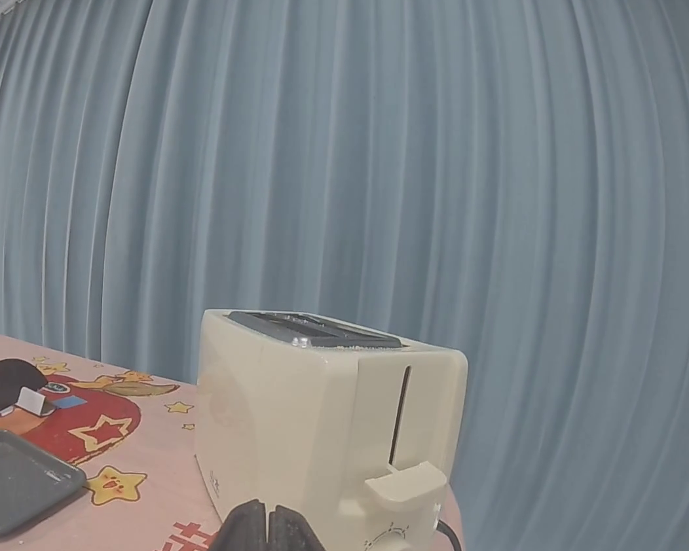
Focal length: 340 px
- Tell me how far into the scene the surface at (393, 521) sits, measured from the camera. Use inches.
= 6.4
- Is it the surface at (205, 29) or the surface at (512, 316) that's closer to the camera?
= surface at (512, 316)
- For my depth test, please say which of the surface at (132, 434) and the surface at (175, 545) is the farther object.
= surface at (132, 434)
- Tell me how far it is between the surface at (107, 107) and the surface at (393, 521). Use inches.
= 64.3
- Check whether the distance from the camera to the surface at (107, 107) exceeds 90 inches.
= Nope
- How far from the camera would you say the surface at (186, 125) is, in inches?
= 43.2
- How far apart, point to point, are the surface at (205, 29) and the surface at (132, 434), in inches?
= 55.8
